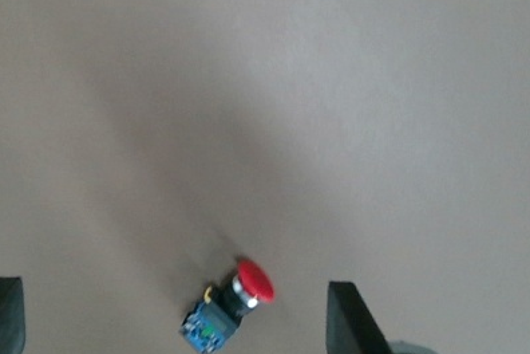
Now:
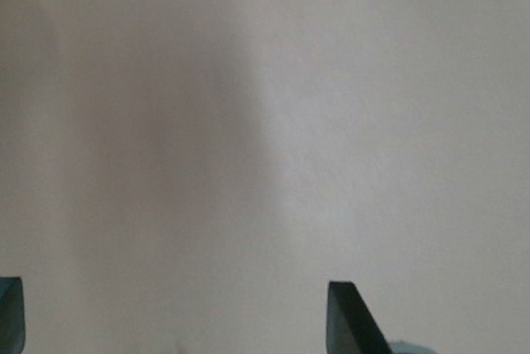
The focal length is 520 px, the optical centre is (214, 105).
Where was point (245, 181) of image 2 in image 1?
[208, 61]
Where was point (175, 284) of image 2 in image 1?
[190, 179]
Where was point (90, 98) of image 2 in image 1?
[47, 54]
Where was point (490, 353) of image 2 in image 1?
[493, 111]
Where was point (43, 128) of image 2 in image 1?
[20, 98]
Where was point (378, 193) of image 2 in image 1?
[327, 17]
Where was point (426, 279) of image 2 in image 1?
[405, 72]
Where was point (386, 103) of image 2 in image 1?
out of view
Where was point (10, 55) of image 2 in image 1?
out of view
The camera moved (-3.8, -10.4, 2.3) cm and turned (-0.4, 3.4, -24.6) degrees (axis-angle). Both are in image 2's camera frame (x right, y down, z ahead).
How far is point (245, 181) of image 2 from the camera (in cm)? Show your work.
In image 1: (208, 61)
Lens distortion: small
Without the rotation = (208, 61) rotated by (0.4, -3.4, 24.6) degrees = (198, 52)
Disparity in y = 52 - 181 = -129 px
Pixels from centre = 52 - 105 = -53 px
Depth = (focal length * move down - pixels from centre * move ahead) / disparity = (520 * (-10.4) - (-53) * 2.3) / (-129) = (-5408 - (-121.9)) / (-129) = -5286.1 / (-129) = 41.0 cm
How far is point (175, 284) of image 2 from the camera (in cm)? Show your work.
In image 1: (190, 179)
Lens distortion: small
Without the rotation = (190, 179) rotated by (0.4, -3.4, 24.6) degrees = (132, 153)
Disparity in y = 153 - 284 = -131 px
Pixels from centre = 153 - 105 = 48 px
Depth = (focal length * move down - pixels from centre * move ahead) / disparity = (520 * (-10.4) - 48 * 2.3) / (-131) = (-5408 - 110.4) / (-131) = -5518.4 / (-131) = 42.1 cm
